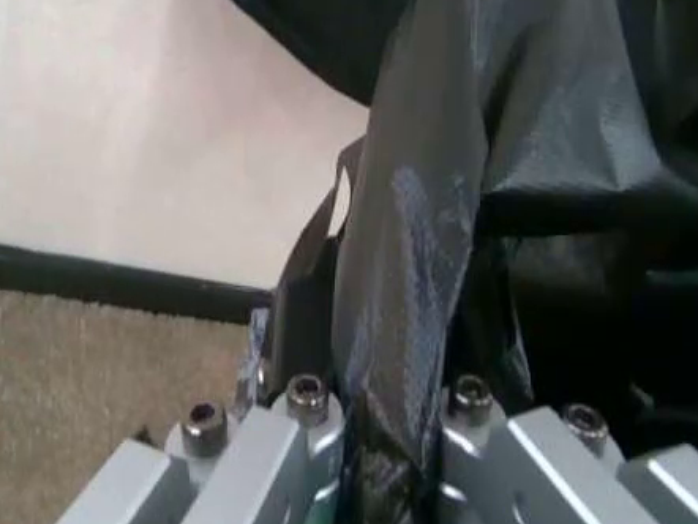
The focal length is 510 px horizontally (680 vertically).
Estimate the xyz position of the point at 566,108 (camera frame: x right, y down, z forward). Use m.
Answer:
(0.042, -0.023, 0.102)

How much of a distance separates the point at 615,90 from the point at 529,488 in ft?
0.214

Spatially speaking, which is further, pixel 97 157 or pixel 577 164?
pixel 97 157

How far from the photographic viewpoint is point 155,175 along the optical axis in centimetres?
45.7

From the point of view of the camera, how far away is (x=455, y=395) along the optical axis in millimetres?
90

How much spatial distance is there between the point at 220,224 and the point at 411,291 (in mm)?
457

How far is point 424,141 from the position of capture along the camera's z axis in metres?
0.094

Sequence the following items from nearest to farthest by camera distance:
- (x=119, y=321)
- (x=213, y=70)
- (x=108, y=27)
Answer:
(x=108, y=27), (x=213, y=70), (x=119, y=321)

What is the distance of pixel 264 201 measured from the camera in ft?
1.692

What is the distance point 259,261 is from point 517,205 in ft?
1.623

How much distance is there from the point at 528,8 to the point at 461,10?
16mm

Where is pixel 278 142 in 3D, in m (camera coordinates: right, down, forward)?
(-0.065, -0.083, 0.470)

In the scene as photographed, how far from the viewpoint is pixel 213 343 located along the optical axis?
0.606m

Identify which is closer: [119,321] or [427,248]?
[427,248]

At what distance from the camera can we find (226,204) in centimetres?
50.5

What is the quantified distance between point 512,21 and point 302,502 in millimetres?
79

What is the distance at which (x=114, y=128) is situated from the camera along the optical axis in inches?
16.18

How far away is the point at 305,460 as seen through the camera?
0.082 m

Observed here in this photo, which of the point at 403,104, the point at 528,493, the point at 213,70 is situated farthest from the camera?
the point at 213,70

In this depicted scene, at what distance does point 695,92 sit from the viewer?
12.1cm

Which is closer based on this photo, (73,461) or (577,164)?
(577,164)

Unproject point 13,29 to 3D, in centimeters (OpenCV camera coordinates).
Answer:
(-23.2, -12.1, 33.6)

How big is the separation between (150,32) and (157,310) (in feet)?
0.919
